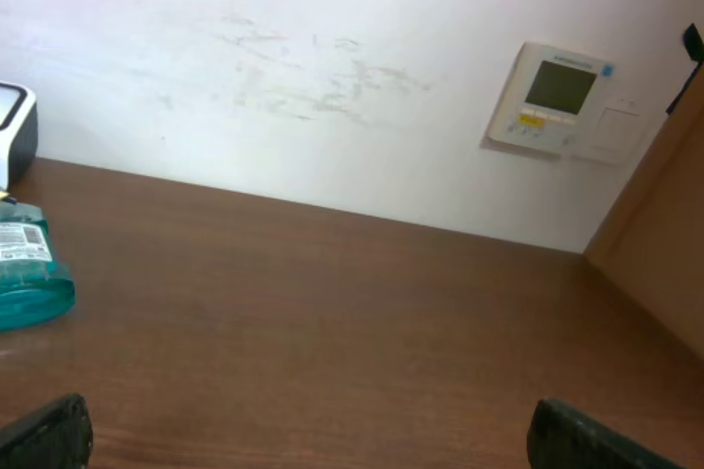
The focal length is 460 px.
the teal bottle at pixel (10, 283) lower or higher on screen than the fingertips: higher
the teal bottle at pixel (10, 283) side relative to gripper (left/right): left
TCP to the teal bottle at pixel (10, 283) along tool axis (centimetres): 19.9
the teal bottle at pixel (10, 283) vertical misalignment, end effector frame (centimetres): down 7.7
